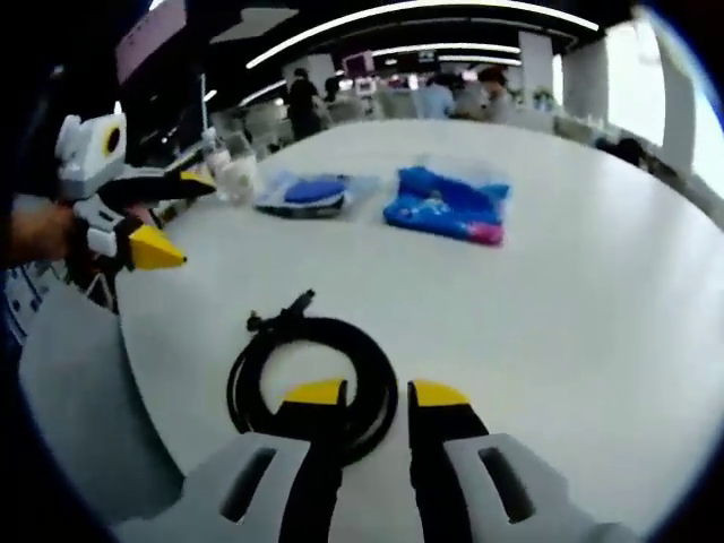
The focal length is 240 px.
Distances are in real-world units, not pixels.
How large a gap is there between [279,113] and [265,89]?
3.837 ft

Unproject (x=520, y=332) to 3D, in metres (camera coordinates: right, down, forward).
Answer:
(0.103, 0.040, 0.142)

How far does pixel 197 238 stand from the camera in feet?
1.15

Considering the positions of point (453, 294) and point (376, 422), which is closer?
point (376, 422)

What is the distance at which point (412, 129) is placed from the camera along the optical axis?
2.239ft

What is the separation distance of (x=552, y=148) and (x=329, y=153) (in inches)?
25.15

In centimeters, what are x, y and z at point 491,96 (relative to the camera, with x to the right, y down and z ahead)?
(107.1, -162.4, 152.6)

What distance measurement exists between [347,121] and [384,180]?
274.1 centimetres

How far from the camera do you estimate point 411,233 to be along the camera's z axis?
24.3 cm

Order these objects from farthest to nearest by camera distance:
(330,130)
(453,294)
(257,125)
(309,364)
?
(257,125) > (330,130) > (453,294) > (309,364)

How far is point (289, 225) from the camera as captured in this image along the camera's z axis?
0.983 feet

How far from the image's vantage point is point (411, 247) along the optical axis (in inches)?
8.95

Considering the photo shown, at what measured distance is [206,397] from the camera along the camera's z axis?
135 millimetres

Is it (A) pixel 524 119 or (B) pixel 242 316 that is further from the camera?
(A) pixel 524 119

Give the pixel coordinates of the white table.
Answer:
(588, 306)

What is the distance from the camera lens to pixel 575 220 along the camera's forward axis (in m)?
0.22

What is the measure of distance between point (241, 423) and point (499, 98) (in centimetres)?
246.9

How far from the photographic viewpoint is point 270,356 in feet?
0.52

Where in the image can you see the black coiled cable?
[380,384]
